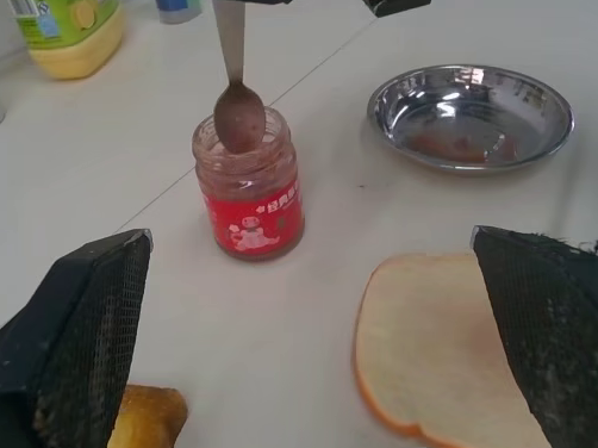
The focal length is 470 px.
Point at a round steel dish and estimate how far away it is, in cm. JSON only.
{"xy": [393, 103], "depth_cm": 36.7}
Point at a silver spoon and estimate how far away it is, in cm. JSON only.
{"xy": [235, 80], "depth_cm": 23.7}
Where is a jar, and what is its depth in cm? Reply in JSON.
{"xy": [248, 190], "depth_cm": 24.5}
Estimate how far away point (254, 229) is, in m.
0.261
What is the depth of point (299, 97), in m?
0.423
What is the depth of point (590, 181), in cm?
29.8
